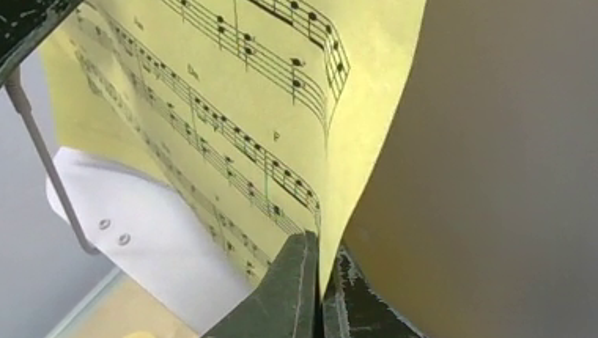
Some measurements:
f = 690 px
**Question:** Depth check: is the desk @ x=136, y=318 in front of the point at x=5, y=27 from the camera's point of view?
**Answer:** Nope.

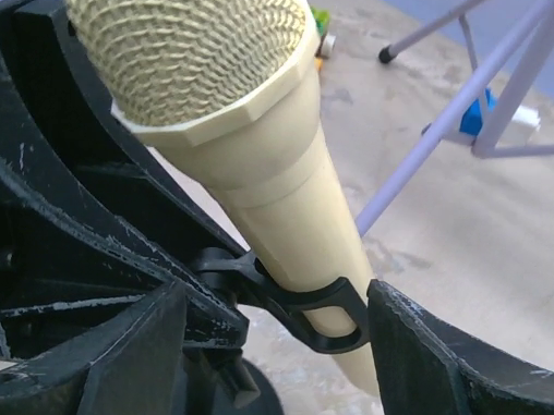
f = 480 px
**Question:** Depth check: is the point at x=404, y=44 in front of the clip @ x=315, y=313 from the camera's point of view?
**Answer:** Nope.

